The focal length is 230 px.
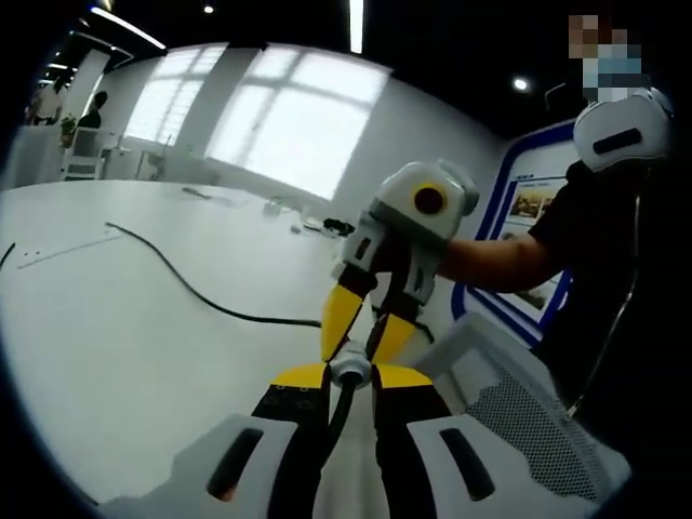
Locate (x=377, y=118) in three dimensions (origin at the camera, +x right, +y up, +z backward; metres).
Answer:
(0.294, 1.507, -2.063)

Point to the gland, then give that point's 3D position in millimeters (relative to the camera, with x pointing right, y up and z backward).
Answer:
(349, 371), at (0, -59, -112)

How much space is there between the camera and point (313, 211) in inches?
90.64

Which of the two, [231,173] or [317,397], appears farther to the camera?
[231,173]

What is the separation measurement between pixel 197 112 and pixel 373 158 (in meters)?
2.481

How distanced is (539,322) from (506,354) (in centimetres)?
123.0

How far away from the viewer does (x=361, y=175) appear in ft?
7.228

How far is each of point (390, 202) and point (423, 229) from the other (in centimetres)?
3.8

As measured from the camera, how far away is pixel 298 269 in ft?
2.044

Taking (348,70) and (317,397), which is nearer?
(317,397)

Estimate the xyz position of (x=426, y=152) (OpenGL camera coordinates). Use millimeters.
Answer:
(796, 1127, -2095)

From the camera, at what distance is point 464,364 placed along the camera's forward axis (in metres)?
0.249

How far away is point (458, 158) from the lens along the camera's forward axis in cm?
206.7

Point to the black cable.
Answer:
(337,415)

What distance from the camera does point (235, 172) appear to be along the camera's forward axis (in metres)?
2.244

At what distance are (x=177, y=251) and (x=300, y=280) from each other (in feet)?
0.992

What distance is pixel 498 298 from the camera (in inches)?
57.12

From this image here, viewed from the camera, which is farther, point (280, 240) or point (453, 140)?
point (453, 140)

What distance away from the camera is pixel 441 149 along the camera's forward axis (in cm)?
207.0
